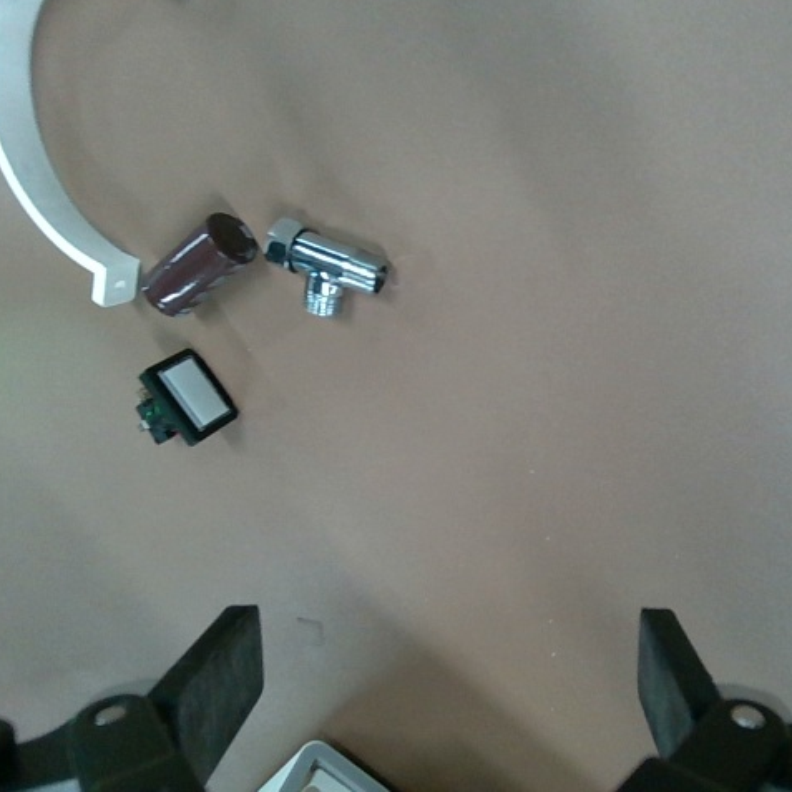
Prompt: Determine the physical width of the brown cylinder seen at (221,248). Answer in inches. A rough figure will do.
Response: About 1 in

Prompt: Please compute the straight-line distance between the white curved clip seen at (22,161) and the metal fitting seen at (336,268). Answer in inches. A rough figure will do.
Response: About 8 in

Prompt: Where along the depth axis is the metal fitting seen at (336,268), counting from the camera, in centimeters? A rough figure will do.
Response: About 31 cm

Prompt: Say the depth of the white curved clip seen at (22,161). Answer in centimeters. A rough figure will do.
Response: About 35 cm

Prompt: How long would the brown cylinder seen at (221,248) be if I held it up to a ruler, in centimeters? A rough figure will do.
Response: About 7 cm

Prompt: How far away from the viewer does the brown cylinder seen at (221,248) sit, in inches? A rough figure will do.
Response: About 13 in

